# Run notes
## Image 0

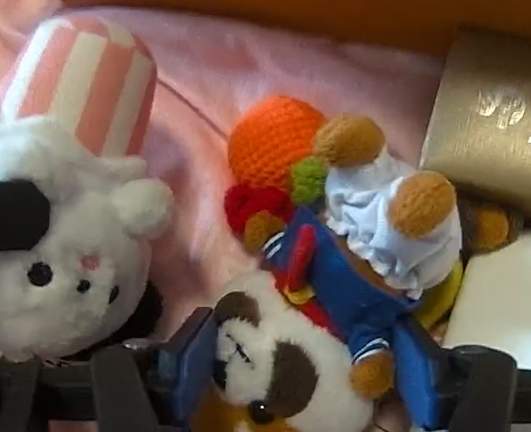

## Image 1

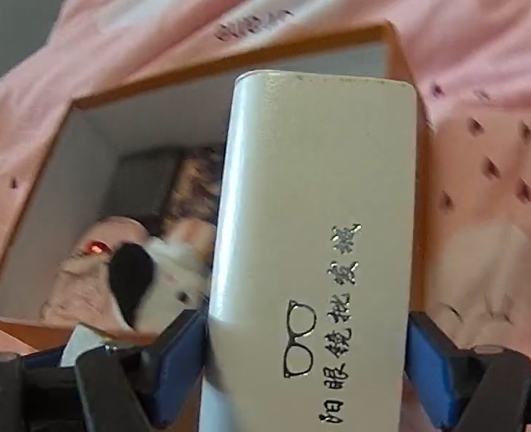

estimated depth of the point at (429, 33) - 423 millimetres.
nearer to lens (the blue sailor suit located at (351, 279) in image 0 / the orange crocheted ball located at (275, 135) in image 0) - The blue sailor suit.
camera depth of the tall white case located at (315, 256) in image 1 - 131 millimetres.
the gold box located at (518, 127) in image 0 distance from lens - 156 millimetres.
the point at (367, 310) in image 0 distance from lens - 127 millimetres.
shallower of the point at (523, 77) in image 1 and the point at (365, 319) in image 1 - The point at (365, 319) in image 1.
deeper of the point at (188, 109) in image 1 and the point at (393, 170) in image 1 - The point at (188, 109) in image 1.
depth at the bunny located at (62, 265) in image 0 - 142 millimetres.
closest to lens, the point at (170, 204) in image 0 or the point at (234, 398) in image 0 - The point at (234, 398) in image 0.
